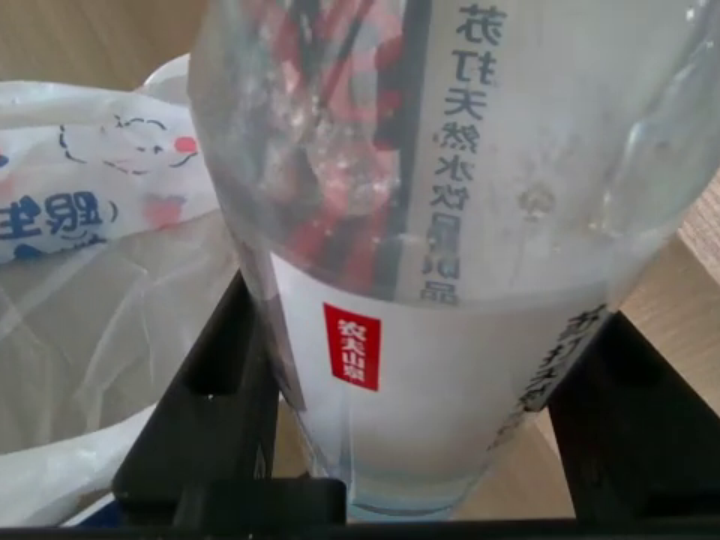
What is the distance between the camera and point 41,348? Give it in centimeters. Tell me briefly. -> Around 26.8 centimetres.
Point 11,120 is how far from point 41,302? Give it in centimeters. Answer in a sentence. -> My estimate is 10.1 centimetres.
Tell me if point 11,120 is nearer to the camera than 10 centimetres. Reply YES or NO. -> NO.
How much distance separates the camera from point 68,173? Give it in centimeters. Tell me briefly. -> Looks like 28.7 centimetres.
Measure point 108,77 to point 99,209, straight line. Give it in centimeters. Answer in a sentence. -> I get 15.1 centimetres.
Distance of point 68,173 relative to point 41,348? Give it in centimeters. Tell me briefly. -> Close to 10.3 centimetres.
